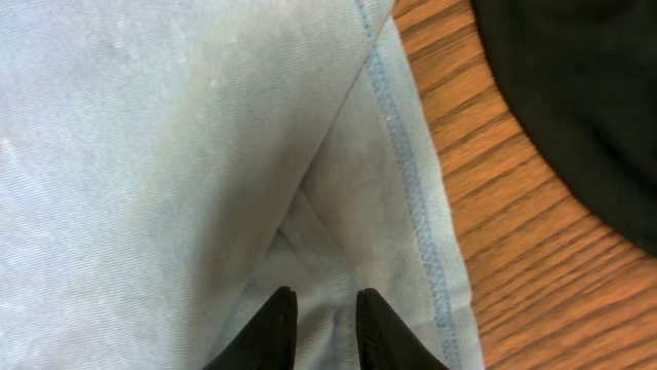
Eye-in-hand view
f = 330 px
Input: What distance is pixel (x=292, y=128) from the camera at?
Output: 11.1 cm
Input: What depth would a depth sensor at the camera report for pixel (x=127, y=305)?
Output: 11.0 cm
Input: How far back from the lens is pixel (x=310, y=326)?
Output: 11.7 cm
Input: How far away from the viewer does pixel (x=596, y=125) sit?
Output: 11.4 cm
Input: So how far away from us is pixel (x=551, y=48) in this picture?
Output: 11.2 cm
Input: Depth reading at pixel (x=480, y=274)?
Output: 12.3 cm
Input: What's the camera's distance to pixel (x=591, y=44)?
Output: 11.0 cm
